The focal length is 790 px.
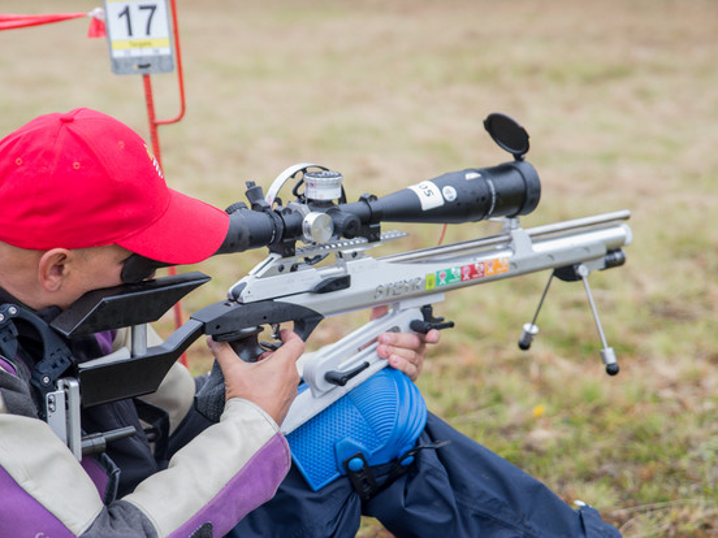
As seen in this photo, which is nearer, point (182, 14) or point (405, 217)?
point (405, 217)

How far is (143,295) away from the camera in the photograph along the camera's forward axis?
1.98 metres

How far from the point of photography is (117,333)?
2480 mm

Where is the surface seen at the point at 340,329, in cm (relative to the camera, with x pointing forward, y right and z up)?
(521, -12, -40)

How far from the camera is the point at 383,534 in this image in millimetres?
3318

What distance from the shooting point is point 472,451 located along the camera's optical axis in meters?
2.60

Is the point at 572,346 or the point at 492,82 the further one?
the point at 492,82

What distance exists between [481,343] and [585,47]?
431 inches

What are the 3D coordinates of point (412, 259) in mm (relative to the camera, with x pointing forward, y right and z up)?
(2618, 178, 32)

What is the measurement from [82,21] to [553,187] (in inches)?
611

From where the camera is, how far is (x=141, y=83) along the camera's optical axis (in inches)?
490

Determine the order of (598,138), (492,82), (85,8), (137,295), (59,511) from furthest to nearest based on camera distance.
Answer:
1. (85,8)
2. (492,82)
3. (598,138)
4. (137,295)
5. (59,511)

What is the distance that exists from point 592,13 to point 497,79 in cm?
647

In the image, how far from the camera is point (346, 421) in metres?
2.46

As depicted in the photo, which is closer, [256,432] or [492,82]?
[256,432]

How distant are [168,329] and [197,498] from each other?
10.7ft

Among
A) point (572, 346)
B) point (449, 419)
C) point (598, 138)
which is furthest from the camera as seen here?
point (598, 138)

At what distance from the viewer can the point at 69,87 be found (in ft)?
39.1

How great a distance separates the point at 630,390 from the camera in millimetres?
4236

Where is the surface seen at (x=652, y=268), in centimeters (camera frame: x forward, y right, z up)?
(591, 217, 0)

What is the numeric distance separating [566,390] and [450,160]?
4.97 meters

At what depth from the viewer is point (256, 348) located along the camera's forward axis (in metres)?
2.27

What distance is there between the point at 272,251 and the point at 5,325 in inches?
31.4
